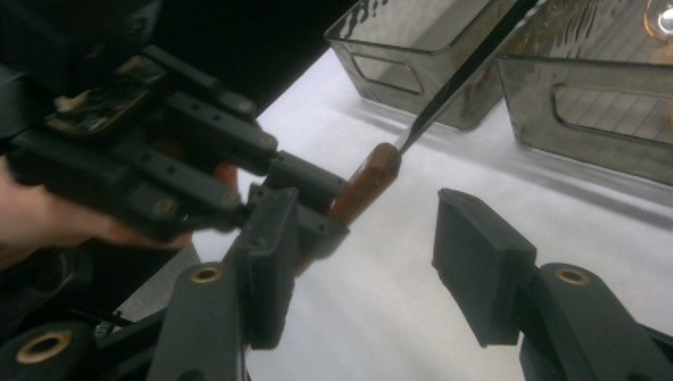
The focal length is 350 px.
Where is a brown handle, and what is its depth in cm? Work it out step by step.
Pixel: (345, 208)
Opposite edges: (355, 176), (378, 194)
Span in the image = √((378 - 355)² + (194 - 176)²) = 29 px
Actual span ≈ 1.2 cm
Depth = focal length × actual span / span in the image = 350 × 1.2 / 29 = 14.5 cm
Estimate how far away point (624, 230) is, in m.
0.176
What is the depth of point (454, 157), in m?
0.262
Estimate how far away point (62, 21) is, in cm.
10.5
